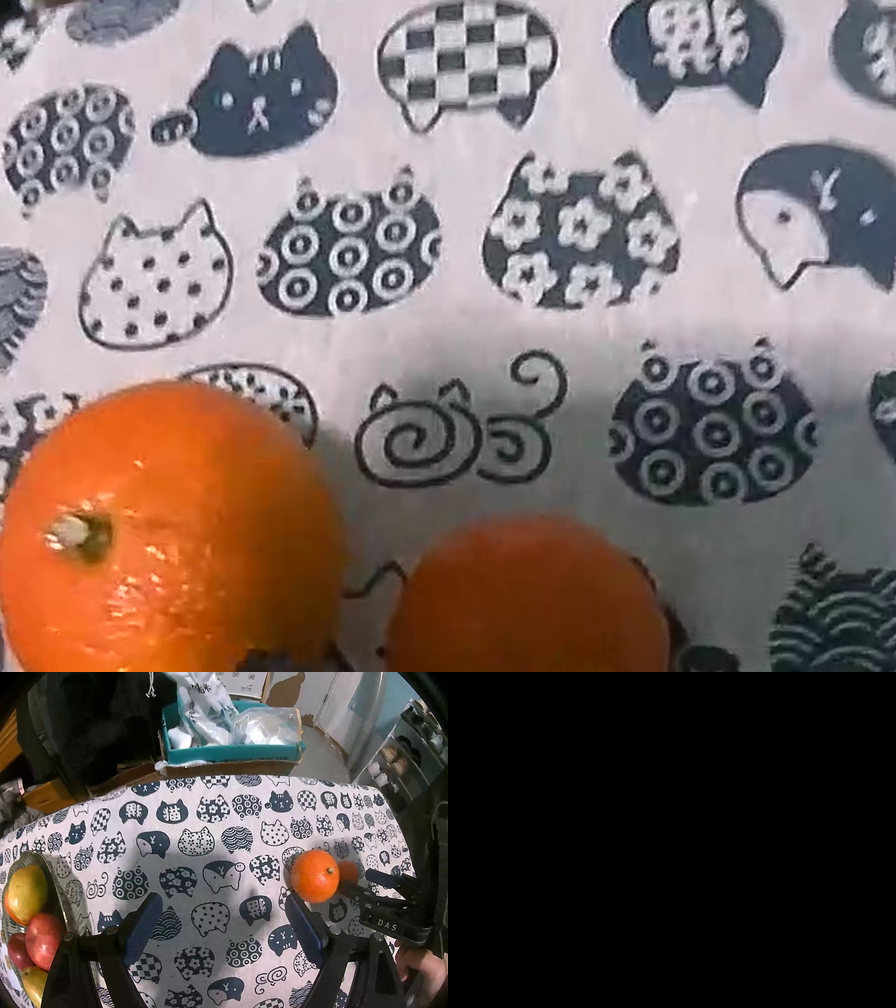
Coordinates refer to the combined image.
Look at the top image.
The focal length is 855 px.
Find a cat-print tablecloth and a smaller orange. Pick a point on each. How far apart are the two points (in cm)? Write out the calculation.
Cat-print tablecloth: at (856, 281), depth ≈ 16.7 cm
Smaller orange: at (531, 659), depth ≈ 11.8 cm
Offset in the image plane ≈ 9.4 cm
Depth offset = 16.7 - 11.8 = 4.9 cm
Straight-line distance = √(offset in the image plane² + depth offset²) = √(9.4² + 4.9²) = 10.6 cm
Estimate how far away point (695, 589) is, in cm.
15.4
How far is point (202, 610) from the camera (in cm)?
11.4
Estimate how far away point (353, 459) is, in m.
0.168
